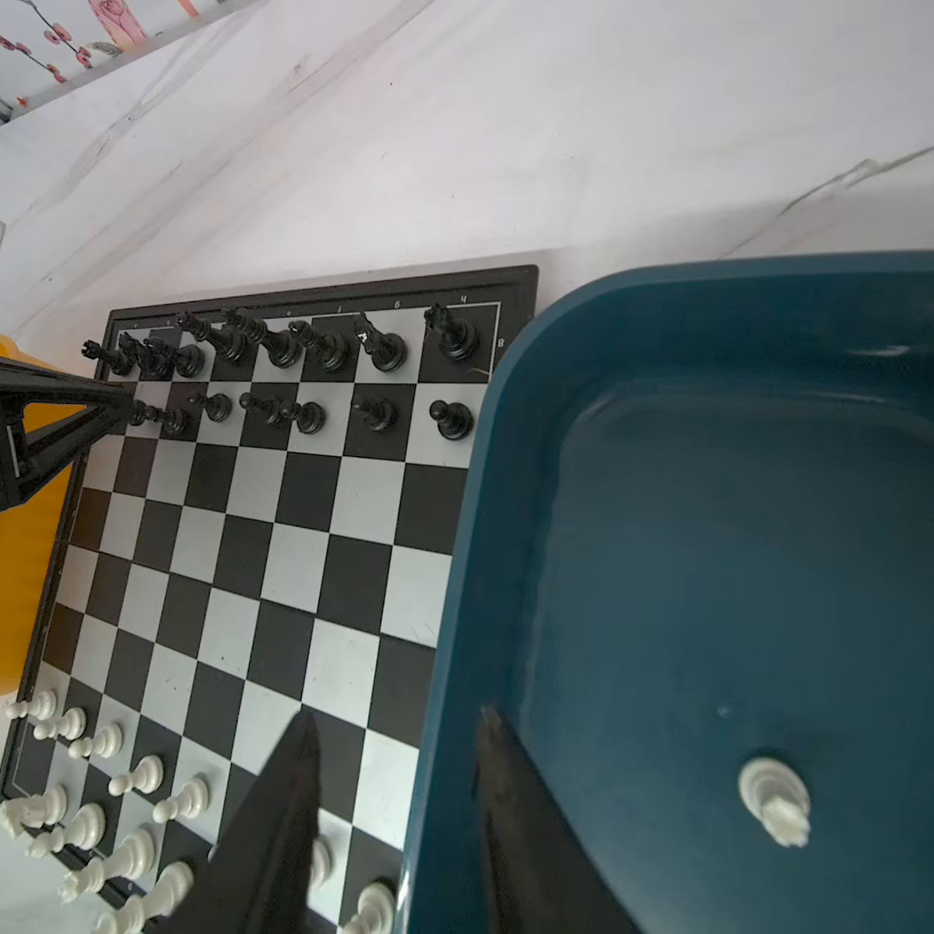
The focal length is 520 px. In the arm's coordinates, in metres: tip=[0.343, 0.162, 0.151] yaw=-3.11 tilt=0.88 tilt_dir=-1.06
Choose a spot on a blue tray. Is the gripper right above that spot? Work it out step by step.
Blue tray: at (798, 526)
Where the gripper would land: (550, 664)
Offset right in the image ≈ 0.088 m
Offset up in the image ≈ 0.044 m
Image right, in the arm's axes = (cos(yaw), sin(yaw)) = (cos(-3.11), sin(-3.11)) = (-1.000, -0.032)
Image up, in the arm's axes = (-sin(yaw), cos(yaw)) = (0.032, -1.000)
Move = offset right × image right + offset up × image up = 0.088 × (-1.000, -0.032) + 0.044 × (0.032, -1.000) = (-0.087, -0.047) m
New position = tip + move = (0.343, 0.162) + (-0.087, -0.047) = (0.256, 0.115) m
Distance to move = √((-0.087)² + (-0.047)²) = 0.099 m
Lined up (within 0.02 m)? 0.099 ≥ 0.02, so no
